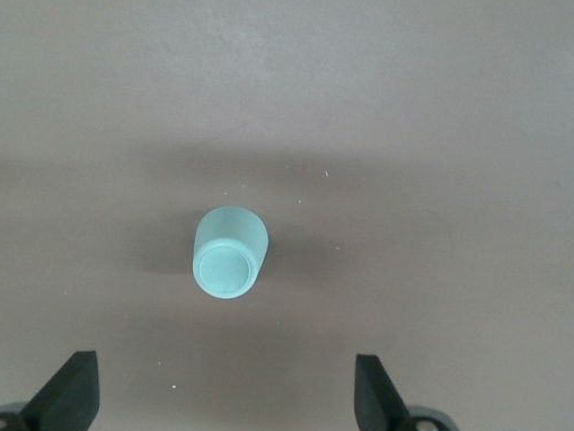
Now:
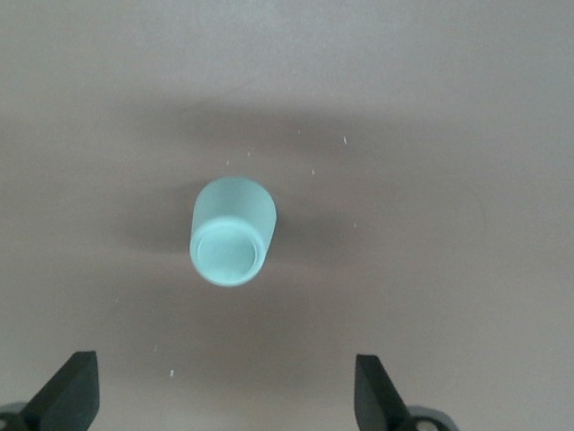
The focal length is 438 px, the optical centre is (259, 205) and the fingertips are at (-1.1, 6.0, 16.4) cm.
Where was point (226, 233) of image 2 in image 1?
[224, 253]
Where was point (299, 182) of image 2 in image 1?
[287, 210]
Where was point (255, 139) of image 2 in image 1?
[249, 173]
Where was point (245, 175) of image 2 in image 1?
[240, 204]
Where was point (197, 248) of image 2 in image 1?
[199, 265]
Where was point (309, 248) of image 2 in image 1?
[297, 269]
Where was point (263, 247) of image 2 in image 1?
[256, 265]
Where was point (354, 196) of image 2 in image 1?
[336, 222]
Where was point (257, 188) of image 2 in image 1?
[251, 215]
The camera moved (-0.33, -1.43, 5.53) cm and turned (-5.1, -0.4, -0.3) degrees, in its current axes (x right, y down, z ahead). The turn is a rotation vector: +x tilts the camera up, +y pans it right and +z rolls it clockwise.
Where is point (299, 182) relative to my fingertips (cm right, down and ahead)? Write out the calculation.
Same point in image 1: (287, 210)
Lens distortion: small
Corrected for the turn = (287, 210) rotated by (5.1, 0.4, 0.3) degrees = (290, 171)
Disparity in y = 171 − 182 = -11 px
Pixels from centre = 171 − 205 = -34 px
Depth = (focal length × move down − pixels from centre × move ahead) ÷ disparity = (438 × (-1.43) − (-34) × 5.53) ÷ (-11) = (-626.34 − (-188.02)) ÷ (-11) = -438.32 ÷ (-11) = 39.8 cm
Right of the camera = (x − centre x) × depth ÷ focal length = (299 − 259) × 39.8 ÷ 438 = 3.6 cm
Down from the camera = (y − centre y) × depth ÷ focal length = (182 − 205) × 39.8 ÷ 438 = -2.1 cm
Offset = (right, down, depth) − fingertips = (3.6, -2.1, 39.8) − (-1.1, 6.0, 16.4) = (4.7, -8.1, 23.4) cm
Between the fingers? no
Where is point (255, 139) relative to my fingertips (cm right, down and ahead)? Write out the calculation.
Same point in image 1: (249, 173)
Lens distortion: small
Corrected for the turn = (249, 173) rotated by (5.1, 0.4, 0.3) degrees = (252, 133)
Disparity in y = 133 − 139 = -6 px, too small to triangulate
Depth ≈ 38.1 cm
Right of the camera = (x − centre x) × depth ÷ focal length = (255 − 259) × 38.1 ÷ 438 = -0.3 cm
Down from the camera = (y − centre y) × depth ÷ focal length = (139 − 205) × 38.1 ÷ 438 = -5.7 cm
Offset = (right, down, depth) − fingertips = (-0.3, -5.7, 38.1) − (-1.1, 6.0, 16.4) = (0.8, -11.7, 21.7) cm
Between the fingers? no
